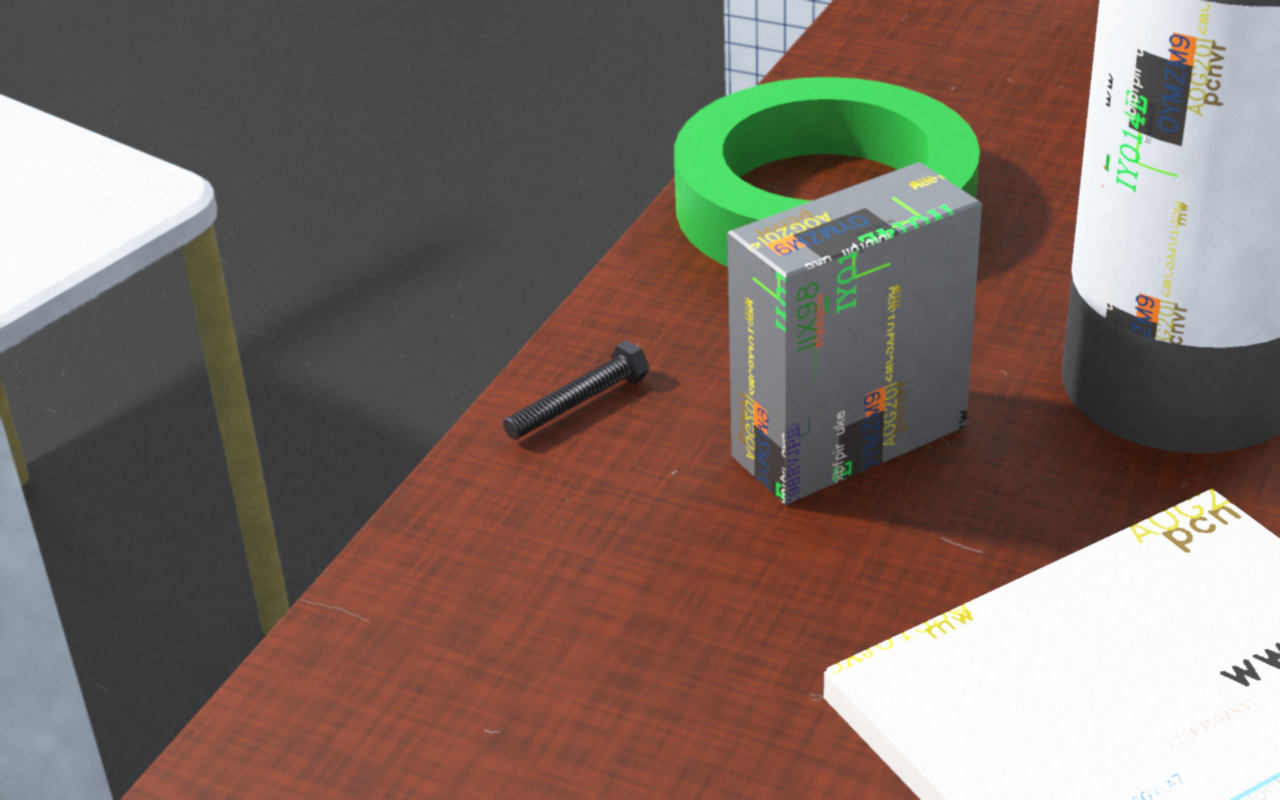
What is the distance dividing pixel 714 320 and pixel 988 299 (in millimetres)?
95

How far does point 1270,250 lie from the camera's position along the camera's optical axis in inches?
22.46

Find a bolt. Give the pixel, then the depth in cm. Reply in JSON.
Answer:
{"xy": [580, 390], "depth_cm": 63.9}

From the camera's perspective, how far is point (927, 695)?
0.520m

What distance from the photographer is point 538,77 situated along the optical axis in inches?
105.46

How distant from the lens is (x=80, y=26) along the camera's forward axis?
9.406ft

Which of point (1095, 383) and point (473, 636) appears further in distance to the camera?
point (1095, 383)

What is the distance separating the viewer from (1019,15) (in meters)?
0.862

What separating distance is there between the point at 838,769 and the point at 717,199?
0.826ft

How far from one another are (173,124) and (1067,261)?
2083mm

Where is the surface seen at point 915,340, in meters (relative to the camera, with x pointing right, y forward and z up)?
(0.083, 0.594, 0.018)

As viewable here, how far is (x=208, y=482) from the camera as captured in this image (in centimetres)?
199.8

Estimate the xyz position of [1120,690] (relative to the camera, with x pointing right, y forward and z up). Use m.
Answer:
(0.126, 0.518, -0.076)

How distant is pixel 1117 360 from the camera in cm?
60.8

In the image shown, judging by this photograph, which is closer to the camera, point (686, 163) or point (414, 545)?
point (414, 545)

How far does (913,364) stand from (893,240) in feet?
0.159

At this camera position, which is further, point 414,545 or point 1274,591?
point 414,545

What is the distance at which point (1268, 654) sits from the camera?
527 mm
